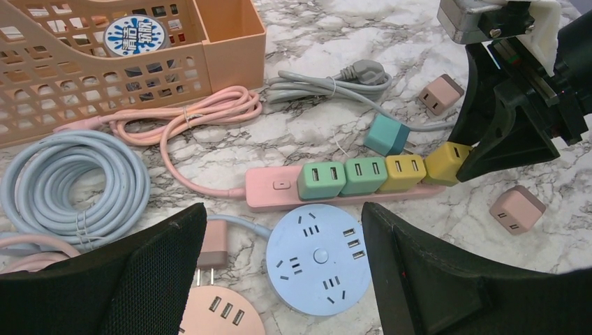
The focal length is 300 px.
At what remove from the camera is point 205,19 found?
374 millimetres

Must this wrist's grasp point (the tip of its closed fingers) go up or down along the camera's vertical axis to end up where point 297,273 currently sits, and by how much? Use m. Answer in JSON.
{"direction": "down", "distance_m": 0.079}

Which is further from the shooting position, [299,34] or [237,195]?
[299,34]

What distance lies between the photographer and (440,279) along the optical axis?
2.81 inches

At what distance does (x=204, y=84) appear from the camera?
360 mm

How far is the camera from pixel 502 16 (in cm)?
17.6

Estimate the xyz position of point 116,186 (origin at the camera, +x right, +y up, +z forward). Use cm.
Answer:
(-17.3, -1.5, 28.5)

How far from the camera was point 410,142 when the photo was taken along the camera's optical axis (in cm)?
40.0

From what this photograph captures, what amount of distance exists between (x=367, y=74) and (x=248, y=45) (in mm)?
153

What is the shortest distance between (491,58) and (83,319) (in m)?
0.293

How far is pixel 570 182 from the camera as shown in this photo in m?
0.409

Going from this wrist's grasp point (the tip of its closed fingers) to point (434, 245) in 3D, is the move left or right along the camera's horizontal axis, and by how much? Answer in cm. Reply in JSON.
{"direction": "right", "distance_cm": 4.8}

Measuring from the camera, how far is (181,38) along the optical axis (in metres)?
0.392

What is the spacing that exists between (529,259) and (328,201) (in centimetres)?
25.6

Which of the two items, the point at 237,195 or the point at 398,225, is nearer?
the point at 398,225

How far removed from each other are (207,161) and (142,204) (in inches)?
3.30

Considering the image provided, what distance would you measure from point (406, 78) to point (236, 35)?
0.825ft

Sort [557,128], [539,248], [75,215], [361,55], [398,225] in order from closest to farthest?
1. [398,225]
2. [557,128]
3. [75,215]
4. [539,248]
5. [361,55]

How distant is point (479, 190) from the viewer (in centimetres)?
38.5

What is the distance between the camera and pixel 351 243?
308mm

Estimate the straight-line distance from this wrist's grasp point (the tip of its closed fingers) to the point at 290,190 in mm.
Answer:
171

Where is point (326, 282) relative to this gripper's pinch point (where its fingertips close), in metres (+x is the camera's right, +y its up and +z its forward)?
(0.034, -0.087, 0.139)

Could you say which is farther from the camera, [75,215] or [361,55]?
[361,55]

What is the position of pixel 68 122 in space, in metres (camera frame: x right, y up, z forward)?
(-0.251, 0.053, 0.327)

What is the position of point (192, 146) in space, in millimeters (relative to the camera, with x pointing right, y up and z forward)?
(-126, 29, 356)

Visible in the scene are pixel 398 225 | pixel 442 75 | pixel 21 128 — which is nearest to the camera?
pixel 398 225

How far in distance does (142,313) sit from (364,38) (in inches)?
18.70
